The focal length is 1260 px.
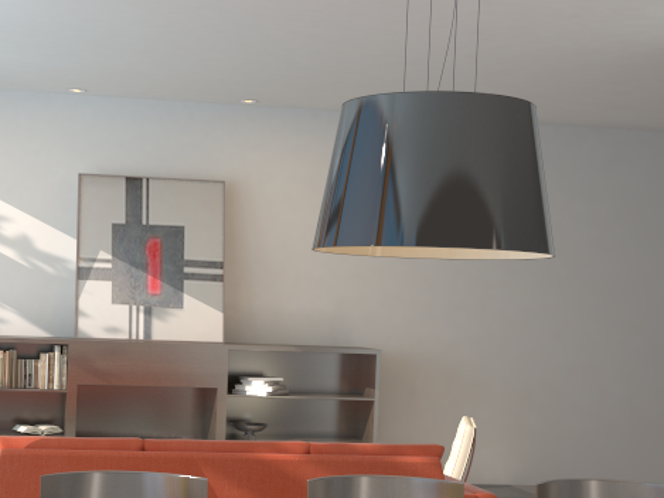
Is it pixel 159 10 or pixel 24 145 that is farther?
pixel 24 145

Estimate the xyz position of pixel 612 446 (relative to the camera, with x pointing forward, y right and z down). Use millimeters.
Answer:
(11354, 2463, 1754)

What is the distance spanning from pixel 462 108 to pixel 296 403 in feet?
25.6

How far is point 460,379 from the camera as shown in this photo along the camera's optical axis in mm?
11003

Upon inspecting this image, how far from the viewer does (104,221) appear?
395 inches

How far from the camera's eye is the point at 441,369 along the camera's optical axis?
11.0m

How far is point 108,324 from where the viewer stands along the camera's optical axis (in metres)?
9.86

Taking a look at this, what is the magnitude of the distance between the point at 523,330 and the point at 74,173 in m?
4.11

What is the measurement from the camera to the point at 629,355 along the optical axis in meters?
11.4

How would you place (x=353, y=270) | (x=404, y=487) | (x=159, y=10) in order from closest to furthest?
(x=404, y=487) → (x=159, y=10) → (x=353, y=270)

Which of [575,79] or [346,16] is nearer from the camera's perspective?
[346,16]

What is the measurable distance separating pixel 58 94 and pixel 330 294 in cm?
282

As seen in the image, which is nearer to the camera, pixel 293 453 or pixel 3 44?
pixel 293 453

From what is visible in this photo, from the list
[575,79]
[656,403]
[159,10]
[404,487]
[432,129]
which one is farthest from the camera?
[656,403]

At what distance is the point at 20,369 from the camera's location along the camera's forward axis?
948cm

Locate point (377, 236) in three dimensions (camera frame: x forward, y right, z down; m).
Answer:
(2.79, 0.10, -0.03)

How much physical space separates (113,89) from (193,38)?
82.7 inches

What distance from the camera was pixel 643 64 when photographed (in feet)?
28.2

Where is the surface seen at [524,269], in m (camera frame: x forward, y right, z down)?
(11.19, 1.66, 0.19)

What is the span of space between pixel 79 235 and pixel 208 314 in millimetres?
1218

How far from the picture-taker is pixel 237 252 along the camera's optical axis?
10.5 metres

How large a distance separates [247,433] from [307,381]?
0.79m

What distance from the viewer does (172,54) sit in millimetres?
8512
